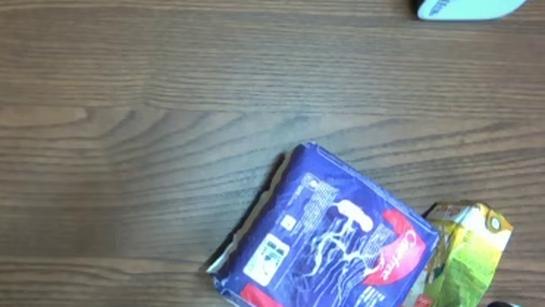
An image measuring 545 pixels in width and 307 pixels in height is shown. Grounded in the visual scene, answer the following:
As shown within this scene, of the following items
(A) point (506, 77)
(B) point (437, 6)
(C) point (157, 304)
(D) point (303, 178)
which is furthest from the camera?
(A) point (506, 77)

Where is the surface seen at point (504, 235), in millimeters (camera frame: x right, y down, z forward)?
(174, 62, 379)

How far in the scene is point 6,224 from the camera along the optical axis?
36.4 cm

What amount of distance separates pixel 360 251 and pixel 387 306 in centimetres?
4.4

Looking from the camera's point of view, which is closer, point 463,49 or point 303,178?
point 303,178

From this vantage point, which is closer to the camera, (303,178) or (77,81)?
(303,178)

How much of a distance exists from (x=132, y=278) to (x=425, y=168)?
0.873 ft

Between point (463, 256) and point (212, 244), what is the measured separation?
19.2 centimetres

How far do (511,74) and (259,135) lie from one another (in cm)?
23.9

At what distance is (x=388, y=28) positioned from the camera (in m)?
0.443

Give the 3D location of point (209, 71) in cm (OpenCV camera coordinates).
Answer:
(-5.5, -7.1, 40.9)

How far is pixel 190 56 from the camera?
1.340 feet

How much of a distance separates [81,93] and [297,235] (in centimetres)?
21.4

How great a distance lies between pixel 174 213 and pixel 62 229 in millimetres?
92

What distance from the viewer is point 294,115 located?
0.417m

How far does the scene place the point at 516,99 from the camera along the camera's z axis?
0.455m

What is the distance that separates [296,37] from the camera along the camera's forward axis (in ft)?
1.401

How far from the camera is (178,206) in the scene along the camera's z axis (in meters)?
0.390

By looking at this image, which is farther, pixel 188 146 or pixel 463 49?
pixel 463 49

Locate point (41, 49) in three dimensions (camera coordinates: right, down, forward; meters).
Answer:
(-0.196, -0.089, 0.387)

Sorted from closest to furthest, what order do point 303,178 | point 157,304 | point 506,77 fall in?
1. point 303,178
2. point 157,304
3. point 506,77

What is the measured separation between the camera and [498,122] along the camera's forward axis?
1.474 ft

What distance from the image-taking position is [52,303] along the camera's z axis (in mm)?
363
